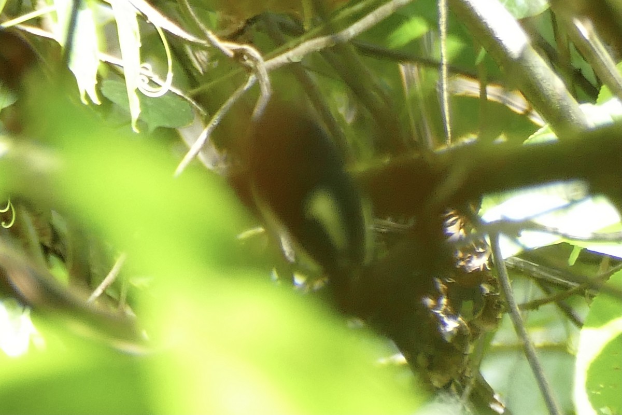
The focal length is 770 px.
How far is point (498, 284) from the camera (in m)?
0.53
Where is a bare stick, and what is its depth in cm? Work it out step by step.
Pixel: (213, 124)
Opposite edges: (173, 175), (253, 74)
Apparent size = √((253 - 173)² + (175 - 74)²) = 129 px
Real size ≈ 8.5 cm
Distance = focal length · real size / apparent size = 770 · 8.5 / 129 = 50.7 cm
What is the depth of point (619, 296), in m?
0.51
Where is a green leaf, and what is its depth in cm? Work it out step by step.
Pixel: (152, 106)
Opposite edges: (101, 90), (192, 119)
Apparent size = √((192 - 101)² + (119 - 90)²) = 96 px
Real size ≈ 6.8 cm
Distance = focal length · real size / apparent size = 770 · 6.8 / 96 = 54.5 cm
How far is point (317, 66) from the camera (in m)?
0.58
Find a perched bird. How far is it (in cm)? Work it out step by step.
Pixel: (306, 188)
Opposite edges: (265, 111), (348, 267)
Apparent size = √((348 - 265)² + (267 - 111)²) = 177 px
Real size ≈ 9.7 cm
Distance = focal length · real size / apparent size = 770 · 9.7 / 177 = 42.2 cm
